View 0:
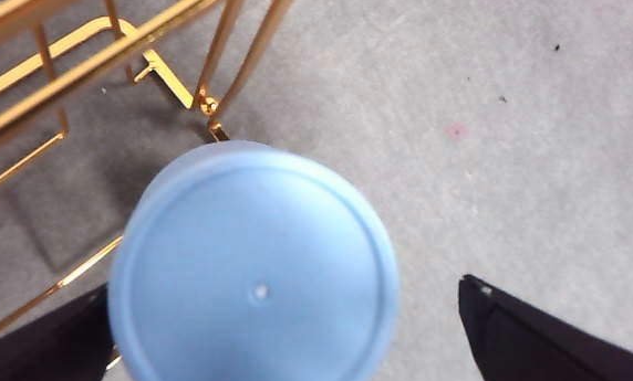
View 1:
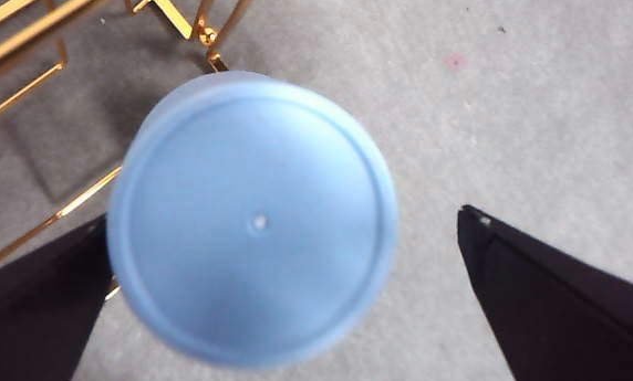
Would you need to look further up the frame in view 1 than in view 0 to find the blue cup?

yes

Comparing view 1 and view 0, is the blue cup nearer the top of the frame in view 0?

no

